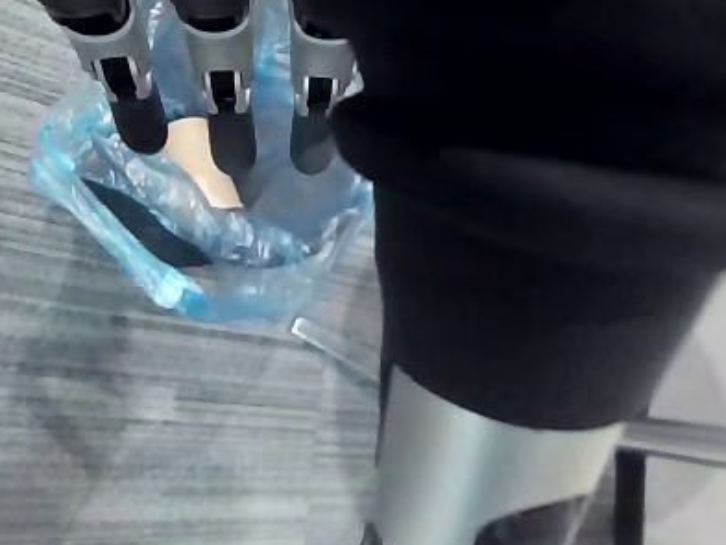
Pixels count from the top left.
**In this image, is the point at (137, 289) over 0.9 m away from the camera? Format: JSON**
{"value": false}

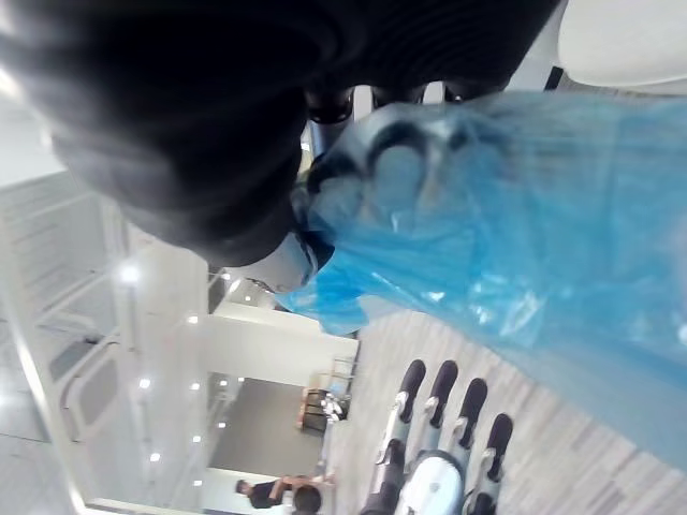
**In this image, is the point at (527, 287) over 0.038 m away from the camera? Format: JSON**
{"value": true}

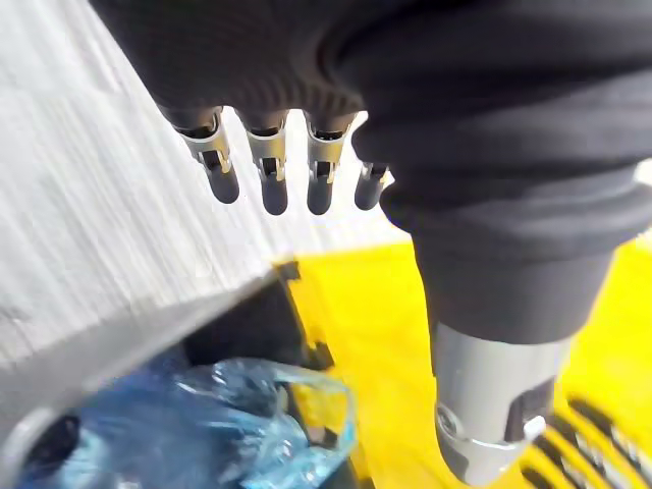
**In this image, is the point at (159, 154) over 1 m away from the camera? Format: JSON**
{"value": false}

